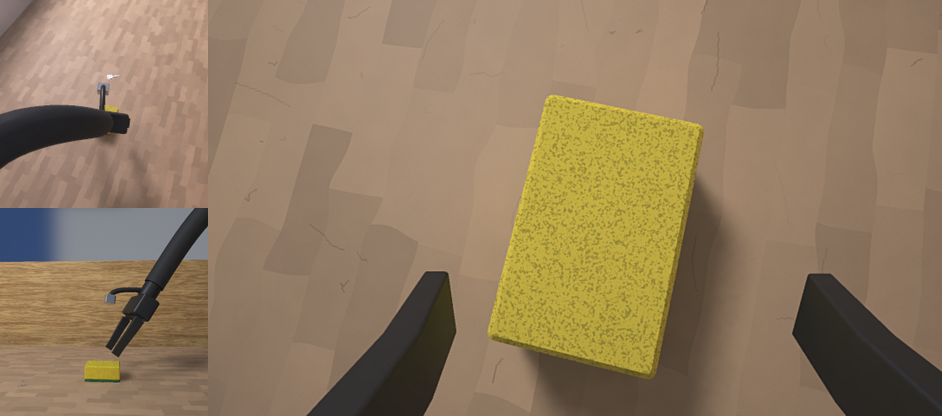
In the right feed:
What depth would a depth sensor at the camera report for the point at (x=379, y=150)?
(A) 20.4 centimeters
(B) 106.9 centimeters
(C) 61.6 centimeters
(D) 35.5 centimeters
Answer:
(A) 20.4 centimeters
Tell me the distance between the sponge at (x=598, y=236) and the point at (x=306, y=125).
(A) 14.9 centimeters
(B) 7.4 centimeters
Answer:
(A) 14.9 centimeters
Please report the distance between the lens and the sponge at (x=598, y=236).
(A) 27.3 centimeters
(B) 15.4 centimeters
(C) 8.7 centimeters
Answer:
(B) 15.4 centimeters
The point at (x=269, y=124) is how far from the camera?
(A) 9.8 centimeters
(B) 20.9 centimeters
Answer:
(B) 20.9 centimeters
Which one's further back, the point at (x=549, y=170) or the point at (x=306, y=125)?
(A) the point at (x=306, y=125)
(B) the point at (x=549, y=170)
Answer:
(A) the point at (x=306, y=125)
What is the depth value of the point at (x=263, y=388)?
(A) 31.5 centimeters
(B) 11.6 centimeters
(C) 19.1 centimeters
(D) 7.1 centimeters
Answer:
(C) 19.1 centimeters
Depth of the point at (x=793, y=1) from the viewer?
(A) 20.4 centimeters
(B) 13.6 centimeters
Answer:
(A) 20.4 centimeters
